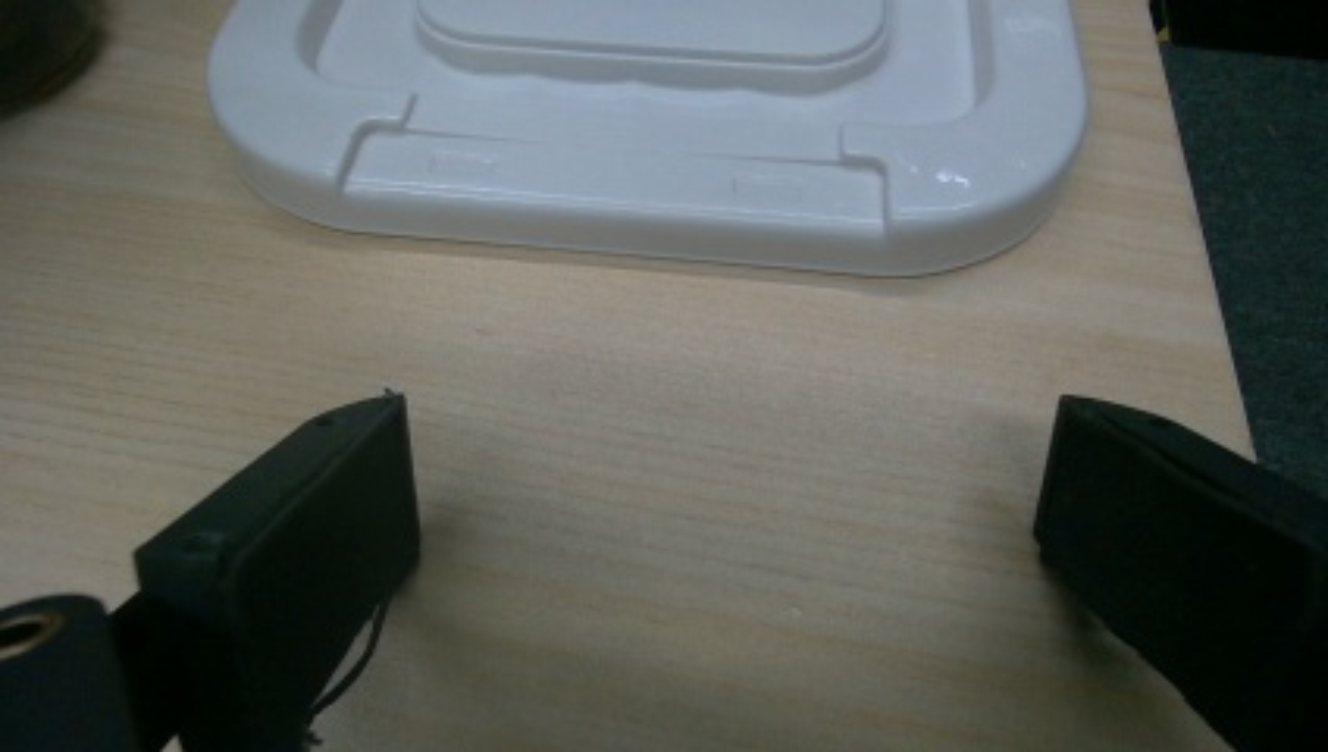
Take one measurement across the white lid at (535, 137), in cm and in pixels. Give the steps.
Physical size ≈ 15.0 cm
Opposite edges: (230, 137), (1079, 137)
Apparent size = 1079 - 230 = 849 px
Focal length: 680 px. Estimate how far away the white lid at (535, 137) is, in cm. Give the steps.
Depth = focal length * physical size / apparent size = 680 * 15.0 / 849 = 12.0 cm
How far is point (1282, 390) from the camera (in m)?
0.788
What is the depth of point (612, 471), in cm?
10.5
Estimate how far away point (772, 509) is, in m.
0.102
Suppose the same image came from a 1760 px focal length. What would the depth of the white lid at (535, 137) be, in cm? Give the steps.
Depth = focal length * physical size / apparent size = 1760 * 15.0 / 849 = 31.1 cm
